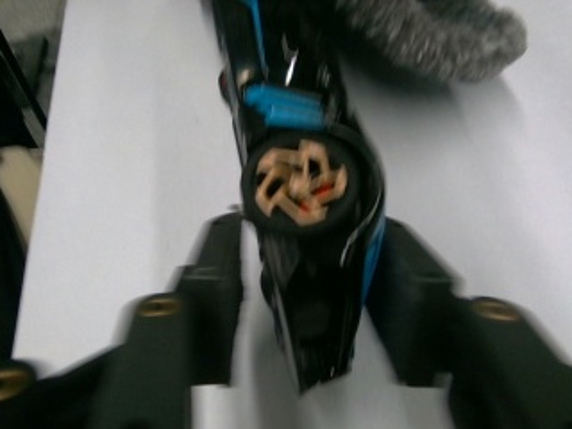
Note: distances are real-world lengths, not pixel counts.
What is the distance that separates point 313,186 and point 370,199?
11 mm

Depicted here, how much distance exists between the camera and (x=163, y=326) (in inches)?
2.34

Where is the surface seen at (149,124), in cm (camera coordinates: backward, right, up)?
(-16.5, -5.9, 3.9)

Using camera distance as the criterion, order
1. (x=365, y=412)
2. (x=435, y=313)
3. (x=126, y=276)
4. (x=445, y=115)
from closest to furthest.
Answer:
(x=435, y=313), (x=365, y=412), (x=126, y=276), (x=445, y=115)

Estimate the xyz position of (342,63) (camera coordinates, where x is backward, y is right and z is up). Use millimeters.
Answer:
(-176, 25, 68)

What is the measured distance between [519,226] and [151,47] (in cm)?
17.7

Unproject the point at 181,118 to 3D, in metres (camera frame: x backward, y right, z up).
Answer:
(-0.165, -0.045, 0.041)

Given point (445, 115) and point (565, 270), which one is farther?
point (445, 115)

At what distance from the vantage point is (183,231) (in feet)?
0.459

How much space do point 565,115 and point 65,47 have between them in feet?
0.755

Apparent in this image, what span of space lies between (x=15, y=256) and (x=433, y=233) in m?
0.241

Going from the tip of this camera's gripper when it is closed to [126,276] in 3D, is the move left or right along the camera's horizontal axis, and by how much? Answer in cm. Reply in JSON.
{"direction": "left", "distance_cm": 5.8}

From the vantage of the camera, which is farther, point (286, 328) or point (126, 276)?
point (126, 276)

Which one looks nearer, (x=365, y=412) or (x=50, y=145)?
(x=365, y=412)

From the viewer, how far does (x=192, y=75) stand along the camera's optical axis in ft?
0.579

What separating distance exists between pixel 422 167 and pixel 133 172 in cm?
11.3

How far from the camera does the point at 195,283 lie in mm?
69

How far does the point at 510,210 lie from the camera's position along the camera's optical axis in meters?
0.140

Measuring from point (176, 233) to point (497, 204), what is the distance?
115 mm

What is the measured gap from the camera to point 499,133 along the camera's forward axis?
0.155m

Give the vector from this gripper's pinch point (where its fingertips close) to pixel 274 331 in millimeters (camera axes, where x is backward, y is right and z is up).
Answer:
(-9, -6, -30)

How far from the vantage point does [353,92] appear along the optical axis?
16.8 cm

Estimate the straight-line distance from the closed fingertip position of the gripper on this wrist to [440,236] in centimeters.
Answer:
5.6

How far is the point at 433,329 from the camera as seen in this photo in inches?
2.79

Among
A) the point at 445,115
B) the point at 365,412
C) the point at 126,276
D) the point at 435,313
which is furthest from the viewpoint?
the point at 445,115

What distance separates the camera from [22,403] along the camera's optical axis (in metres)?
0.049

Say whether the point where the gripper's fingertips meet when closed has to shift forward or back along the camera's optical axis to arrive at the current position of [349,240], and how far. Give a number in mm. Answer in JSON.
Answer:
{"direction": "back", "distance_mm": 42}
